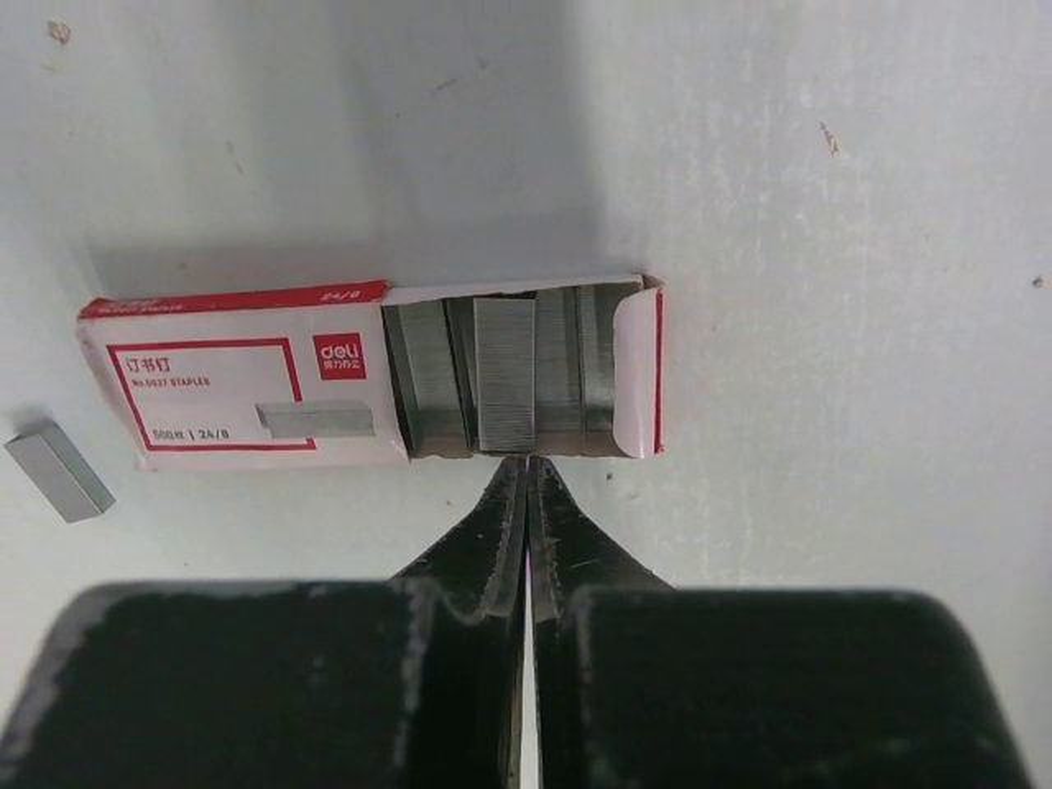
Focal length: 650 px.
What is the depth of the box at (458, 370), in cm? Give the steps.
Real size ~ 12.3 cm
Opposite edges: (99, 382), (661, 364)
Apparent size = sqrt((661 - 99)**2 + (382 - 364)**2) = 562 px
Distance = focal length * real size / apparent size = 650 * 12.3 / 562 = 14.2 cm
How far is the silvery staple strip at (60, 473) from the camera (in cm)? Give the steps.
Real size ~ 2.7 cm
Opposite edges: (29, 434), (94, 516)
Apparent size = sqrt((94 - 29)**2 + (516 - 434)**2) = 105 px
Distance = focal length * real size / apparent size = 650 * 2.7 / 105 = 16.7 cm
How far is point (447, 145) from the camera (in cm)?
12.1
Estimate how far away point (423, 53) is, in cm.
11.4
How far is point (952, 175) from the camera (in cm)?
11.5
